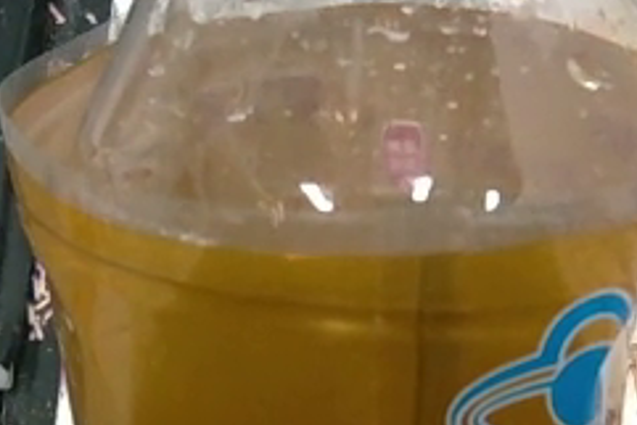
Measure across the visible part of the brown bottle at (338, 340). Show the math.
Physical size ≈ 4.3 cm
Endpoints: (62, 340), (630, 340)
Size in the image = 630 − 62 = 568 px
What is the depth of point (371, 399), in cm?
7.1
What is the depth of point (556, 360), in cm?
7.2
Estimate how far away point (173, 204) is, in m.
0.069
